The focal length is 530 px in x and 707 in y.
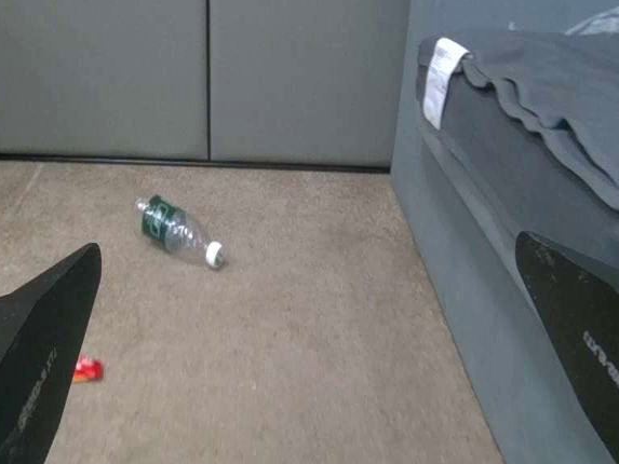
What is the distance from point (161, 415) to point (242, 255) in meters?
0.32

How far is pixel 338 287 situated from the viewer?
2.878ft

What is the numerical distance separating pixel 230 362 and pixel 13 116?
2.172ft

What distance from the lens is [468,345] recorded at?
74.8 centimetres

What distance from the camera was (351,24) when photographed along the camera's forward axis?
98.6 centimetres

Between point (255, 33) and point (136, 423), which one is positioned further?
point (255, 33)

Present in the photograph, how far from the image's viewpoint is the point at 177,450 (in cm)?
60.7

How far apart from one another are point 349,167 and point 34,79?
662 millimetres

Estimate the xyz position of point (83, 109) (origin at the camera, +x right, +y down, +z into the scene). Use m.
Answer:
(-0.458, -0.187, 1.036)

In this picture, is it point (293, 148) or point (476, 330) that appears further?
point (293, 148)

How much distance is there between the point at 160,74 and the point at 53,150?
274mm

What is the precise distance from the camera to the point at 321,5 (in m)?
0.96

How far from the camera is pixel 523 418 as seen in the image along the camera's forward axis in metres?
0.61

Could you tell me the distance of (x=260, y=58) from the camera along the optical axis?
3.327ft

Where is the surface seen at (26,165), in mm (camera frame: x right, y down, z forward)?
(-605, -107, 1078)

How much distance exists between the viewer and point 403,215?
3.500 feet
